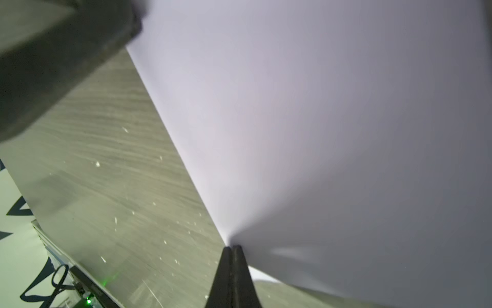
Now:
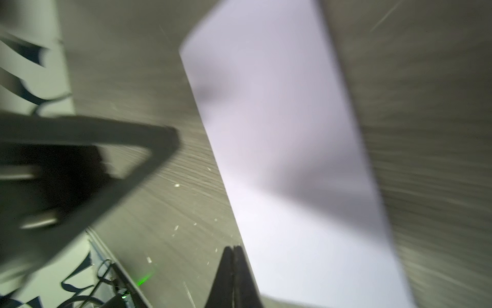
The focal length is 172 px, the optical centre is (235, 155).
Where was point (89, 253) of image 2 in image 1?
[49, 258]
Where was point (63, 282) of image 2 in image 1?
[23, 295]
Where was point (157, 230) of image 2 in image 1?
[98, 225]
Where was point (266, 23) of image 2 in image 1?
out of view
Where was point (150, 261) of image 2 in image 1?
[104, 261]
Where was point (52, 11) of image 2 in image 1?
out of view
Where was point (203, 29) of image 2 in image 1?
out of view
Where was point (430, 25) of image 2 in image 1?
out of view
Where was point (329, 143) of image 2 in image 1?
[309, 15]
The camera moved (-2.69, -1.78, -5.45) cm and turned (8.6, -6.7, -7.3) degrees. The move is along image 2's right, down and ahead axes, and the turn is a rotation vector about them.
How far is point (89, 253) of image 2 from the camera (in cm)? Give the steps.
Same point in image 1: (49, 258)
Lens distortion: small, but non-square pixels can throw off triangulation
Depth ≈ 56.6 cm
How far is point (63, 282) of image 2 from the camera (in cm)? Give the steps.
Same point in image 1: (23, 295)
Lens distortion: small, but non-square pixels can throw off triangulation
Depth ≈ 52.4 cm
